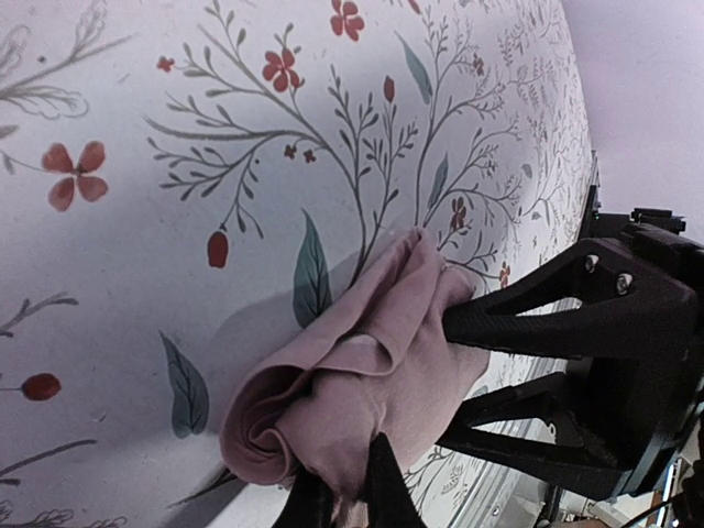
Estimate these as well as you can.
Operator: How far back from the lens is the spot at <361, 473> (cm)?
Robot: Depth: 7.7 cm.
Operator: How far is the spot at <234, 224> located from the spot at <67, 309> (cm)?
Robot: My estimate is 4.2 cm.
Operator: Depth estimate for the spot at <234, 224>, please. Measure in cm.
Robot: Somewhere near 8.5 cm.
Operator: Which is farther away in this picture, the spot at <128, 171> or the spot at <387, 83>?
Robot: The spot at <387, 83> is deeper.
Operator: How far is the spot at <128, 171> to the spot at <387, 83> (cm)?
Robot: I get 9.2 cm.
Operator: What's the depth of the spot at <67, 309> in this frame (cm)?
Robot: 5.8 cm from the camera.
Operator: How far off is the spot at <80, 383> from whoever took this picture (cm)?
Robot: It's 6.0 cm away.
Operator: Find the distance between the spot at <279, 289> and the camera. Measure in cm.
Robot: Depth: 9.6 cm.
